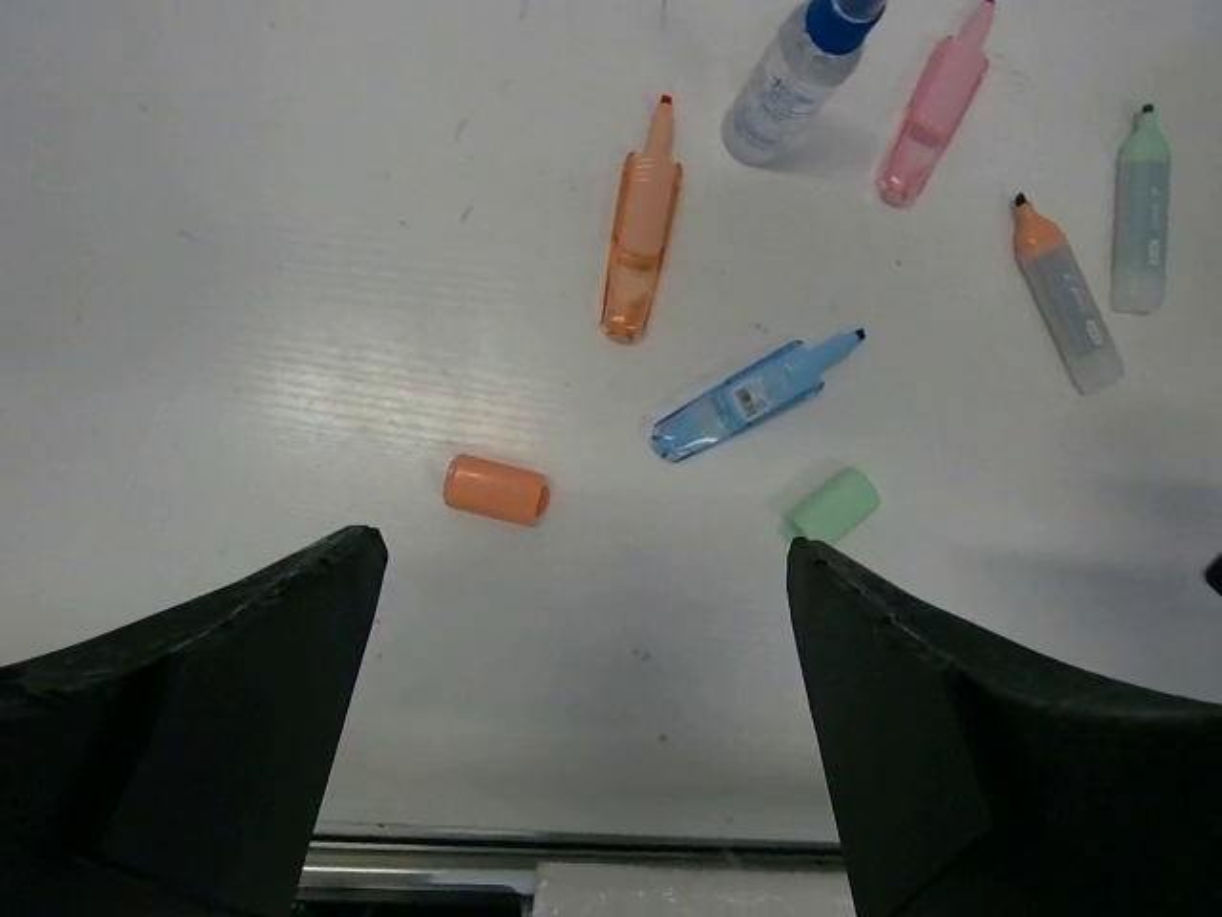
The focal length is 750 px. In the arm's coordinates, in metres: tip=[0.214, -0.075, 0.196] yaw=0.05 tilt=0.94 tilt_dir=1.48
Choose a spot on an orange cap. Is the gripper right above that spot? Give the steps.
Orange cap: pixel (485, 488)
Spot straight below the gripper: (525, 521)
Offset right in the picture ≈ -0.017 m
Offset up in the picture ≈ 0.014 m
Picture right, in the arm's axes = (cos(yaw), sin(yaw)) = (cos(0.05), sin(0.05)) = (0.999, 0.050)
Picture up, in the arm's axes = (-sin(yaw), cos(yaw)) = (-0.050, 0.999)
Move = offset right × picture right + offset up × picture up = -0.017 × (0.999, 0.050) + 0.014 × (-0.050, 0.999) = (-0.018, 0.013) m
Goal = tip + move = (0.214, -0.075) + (-0.018, 0.013) = (0.196, -0.062) m
Distance to move = √((-0.018)² + 0.013²) = 0.022 m
Lined up (within 0.02 m)? 0.022 ≥ 0.02, so no
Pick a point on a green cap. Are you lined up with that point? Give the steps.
Green cap: pixel (846, 501)
Spot straight below the gripper: (525, 521)
Offset right in the picture ≈ 0.145 m
Offset up in the picture ≈ 0.009 m
Picture right, in the arm's axes = (cos(yaw), sin(yaw)) = (cos(0.05), sin(0.05)) = (0.999, 0.050)
Picture up, in the arm's axes = (-sin(yaw), cos(yaw)) = (-0.050, 0.999)
Move = offset right × picture right + offset up × picture up = 0.145 × (0.999, 0.050) + 0.009 × (-0.050, 0.999) = (0.144, 0.016) m
Goal = tip + move = (0.214, -0.075) + (0.144, 0.016) = (0.358, -0.059) m
Distance to move = √(0.144² + 0.016²) = 0.145 m
Lined up (within 0.02 m)? 0.145 ≥ 0.02, so no
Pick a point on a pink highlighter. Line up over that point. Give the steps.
Pink highlighter: pixel (957, 67)
Spot straight below the gripper: (525, 521)
Offset right in the picture ≈ 0.203 m
Offset up in the picture ≈ 0.216 m
Picture right, in the arm's axes = (cos(yaw), sin(yaw)) = (cos(0.05), sin(0.05)) = (0.999, 0.050)
Picture up, in the arm's axes = (-sin(yaw), cos(yaw)) = (-0.050, 0.999)
Move = offset right × picture right + offset up × picture up = 0.203 × (0.999, 0.050) + 0.216 × (-0.050, 0.999) = (0.192, 0.226) m
Goal = tip + move = (0.214, -0.075) + (0.192, 0.226) = (0.406, 0.151) m
Distance to move = √(0.192² + 0.226²) = 0.297 m
Lined up already (within 0.02 m)? 0.297 ≥ 0.02, so no
